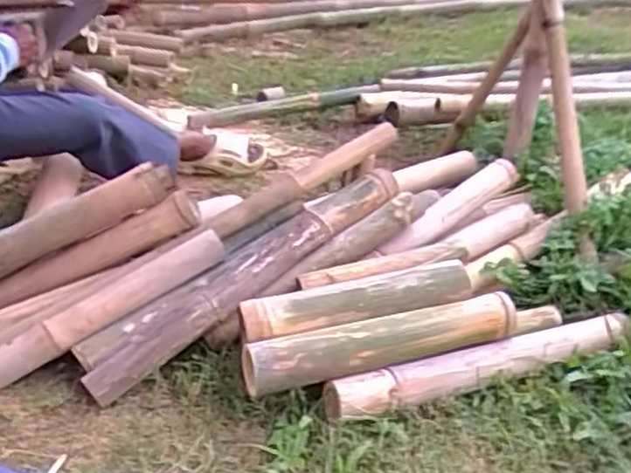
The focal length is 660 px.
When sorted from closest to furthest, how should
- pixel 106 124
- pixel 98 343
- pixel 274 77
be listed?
pixel 98 343
pixel 106 124
pixel 274 77

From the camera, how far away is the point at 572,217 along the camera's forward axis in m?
1.225

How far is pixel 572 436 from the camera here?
0.940 metres

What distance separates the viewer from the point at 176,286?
107.0cm

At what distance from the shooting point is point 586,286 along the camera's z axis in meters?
1.144

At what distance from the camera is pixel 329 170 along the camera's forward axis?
1.192 metres

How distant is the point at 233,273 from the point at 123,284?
17.7 cm

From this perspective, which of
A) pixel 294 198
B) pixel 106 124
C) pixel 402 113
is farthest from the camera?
pixel 402 113

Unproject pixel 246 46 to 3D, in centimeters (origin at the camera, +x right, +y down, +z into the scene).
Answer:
(-30.0, -82.1, 285.9)

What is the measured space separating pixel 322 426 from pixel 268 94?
1.467 metres

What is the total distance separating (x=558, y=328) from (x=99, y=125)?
0.989m

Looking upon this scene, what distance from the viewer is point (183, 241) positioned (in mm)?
1125

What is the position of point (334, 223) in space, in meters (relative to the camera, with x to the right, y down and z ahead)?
(0.034, -0.023, 1.195)

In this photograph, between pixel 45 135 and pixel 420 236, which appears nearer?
pixel 420 236

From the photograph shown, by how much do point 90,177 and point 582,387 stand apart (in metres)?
1.089

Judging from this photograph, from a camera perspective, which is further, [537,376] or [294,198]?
[294,198]

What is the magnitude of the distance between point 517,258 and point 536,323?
136 millimetres

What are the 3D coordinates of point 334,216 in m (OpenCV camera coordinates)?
(0.034, -0.035, 1.187)

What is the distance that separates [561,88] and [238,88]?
140.4 centimetres

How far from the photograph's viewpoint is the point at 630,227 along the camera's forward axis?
1274 millimetres

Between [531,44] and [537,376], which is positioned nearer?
[537,376]

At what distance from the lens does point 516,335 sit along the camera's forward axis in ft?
3.494

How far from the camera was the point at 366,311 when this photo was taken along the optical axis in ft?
3.295
